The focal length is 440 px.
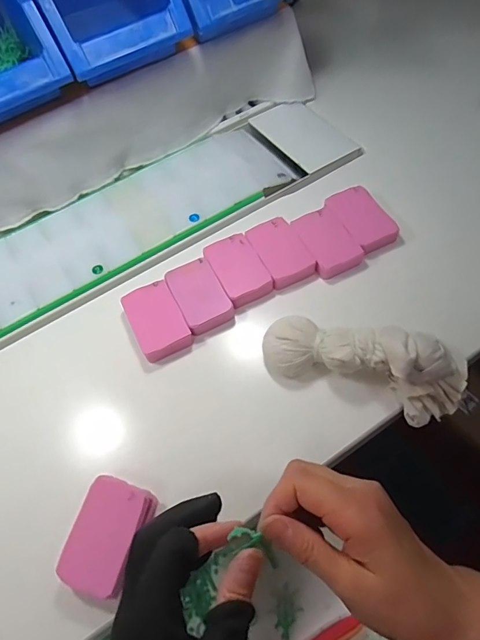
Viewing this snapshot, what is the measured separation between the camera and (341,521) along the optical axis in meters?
0.240

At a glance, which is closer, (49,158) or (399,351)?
(399,351)

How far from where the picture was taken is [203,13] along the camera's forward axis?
0.431 m

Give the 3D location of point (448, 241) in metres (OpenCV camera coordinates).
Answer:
(0.353, -0.134, 0.739)

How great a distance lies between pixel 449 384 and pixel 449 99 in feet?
1.580

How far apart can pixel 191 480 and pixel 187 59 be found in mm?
623

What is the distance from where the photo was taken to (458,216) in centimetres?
69.6

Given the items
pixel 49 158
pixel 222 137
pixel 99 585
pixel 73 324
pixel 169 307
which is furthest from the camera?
pixel 73 324

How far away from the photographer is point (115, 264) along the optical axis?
448 mm

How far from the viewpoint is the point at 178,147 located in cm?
53.7

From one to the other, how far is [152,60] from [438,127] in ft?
1.454

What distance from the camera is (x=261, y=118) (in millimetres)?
558

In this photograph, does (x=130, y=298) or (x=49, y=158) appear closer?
(x=130, y=298)

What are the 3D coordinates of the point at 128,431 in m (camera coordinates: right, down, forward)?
(-0.186, 0.187, 0.730)

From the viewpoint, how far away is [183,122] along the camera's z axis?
520 mm

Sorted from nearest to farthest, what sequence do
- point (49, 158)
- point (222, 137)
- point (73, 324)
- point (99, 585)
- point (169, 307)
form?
point (99, 585) < point (169, 307) < point (49, 158) < point (222, 137) < point (73, 324)

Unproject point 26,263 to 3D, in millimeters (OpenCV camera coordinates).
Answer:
(-221, -59, 453)

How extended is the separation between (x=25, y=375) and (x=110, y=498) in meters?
0.409

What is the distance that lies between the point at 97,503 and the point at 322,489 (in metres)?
0.167

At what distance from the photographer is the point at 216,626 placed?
0.737 ft

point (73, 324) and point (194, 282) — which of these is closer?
point (194, 282)

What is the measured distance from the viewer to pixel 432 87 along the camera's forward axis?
64.2 centimetres

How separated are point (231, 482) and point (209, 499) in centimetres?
51.2
